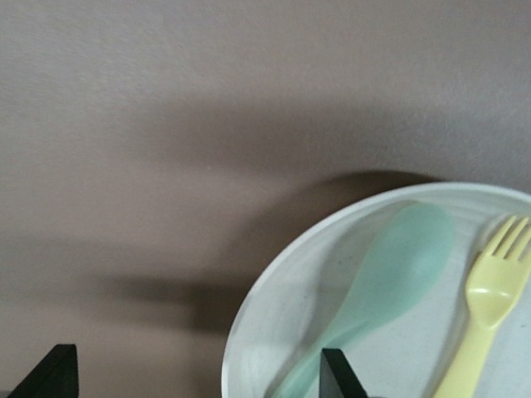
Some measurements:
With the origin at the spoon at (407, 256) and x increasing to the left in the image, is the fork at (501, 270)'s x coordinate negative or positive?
Negative
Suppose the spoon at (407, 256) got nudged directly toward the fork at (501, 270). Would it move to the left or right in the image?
Right
